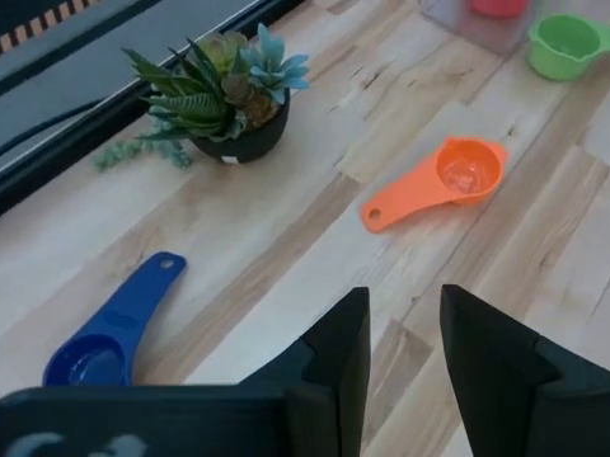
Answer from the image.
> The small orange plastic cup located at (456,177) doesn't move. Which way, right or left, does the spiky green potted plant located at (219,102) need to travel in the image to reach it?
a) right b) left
a)
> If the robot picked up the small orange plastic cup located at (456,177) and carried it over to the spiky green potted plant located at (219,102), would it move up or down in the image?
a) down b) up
b)
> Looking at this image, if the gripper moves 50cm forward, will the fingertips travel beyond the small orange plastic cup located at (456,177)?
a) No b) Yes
b)
